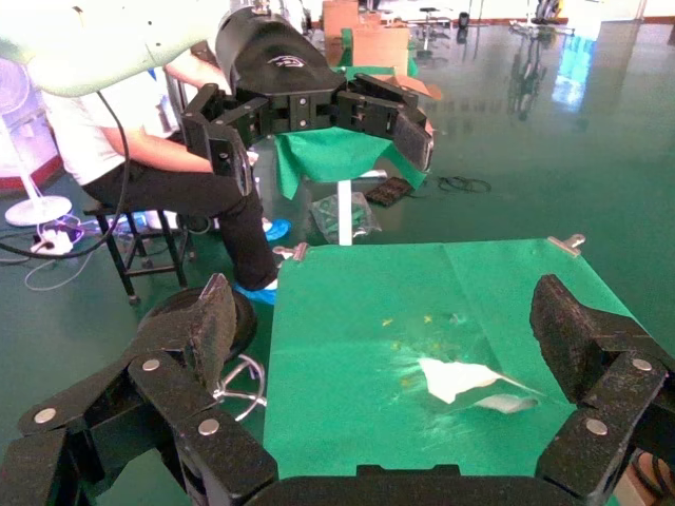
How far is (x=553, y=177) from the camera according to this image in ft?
9.147

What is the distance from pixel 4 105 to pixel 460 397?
9.375ft

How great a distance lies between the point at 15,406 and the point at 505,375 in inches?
65.07

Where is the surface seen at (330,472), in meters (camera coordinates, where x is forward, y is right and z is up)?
(0.528, -0.008, -0.255)

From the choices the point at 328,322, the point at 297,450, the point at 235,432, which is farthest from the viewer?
the point at 328,322

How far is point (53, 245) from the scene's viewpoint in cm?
239.7

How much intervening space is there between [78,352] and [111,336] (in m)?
0.125

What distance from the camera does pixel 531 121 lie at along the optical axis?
142.53 inches

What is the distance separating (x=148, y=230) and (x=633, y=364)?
2435 millimetres

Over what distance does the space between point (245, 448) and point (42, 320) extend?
7.325ft

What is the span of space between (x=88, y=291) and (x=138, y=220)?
1.376 ft

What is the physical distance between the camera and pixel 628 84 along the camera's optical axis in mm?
4277

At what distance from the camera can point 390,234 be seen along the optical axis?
2.346 metres

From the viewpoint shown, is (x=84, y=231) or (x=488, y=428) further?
(x=84, y=231)

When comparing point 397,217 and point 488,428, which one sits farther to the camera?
point 397,217

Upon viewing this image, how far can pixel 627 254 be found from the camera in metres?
2.109

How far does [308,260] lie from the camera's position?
35.93 inches

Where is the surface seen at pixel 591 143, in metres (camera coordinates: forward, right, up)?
(3.229, 1.817, 0.782)

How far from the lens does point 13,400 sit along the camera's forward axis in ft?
5.217

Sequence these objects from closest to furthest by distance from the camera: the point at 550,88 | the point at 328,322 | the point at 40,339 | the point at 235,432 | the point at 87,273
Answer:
the point at 235,432, the point at 328,322, the point at 40,339, the point at 87,273, the point at 550,88

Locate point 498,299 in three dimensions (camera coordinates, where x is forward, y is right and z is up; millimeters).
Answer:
(791, 280, -82)

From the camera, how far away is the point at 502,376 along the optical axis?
2.086ft

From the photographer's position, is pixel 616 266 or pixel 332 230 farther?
pixel 332 230
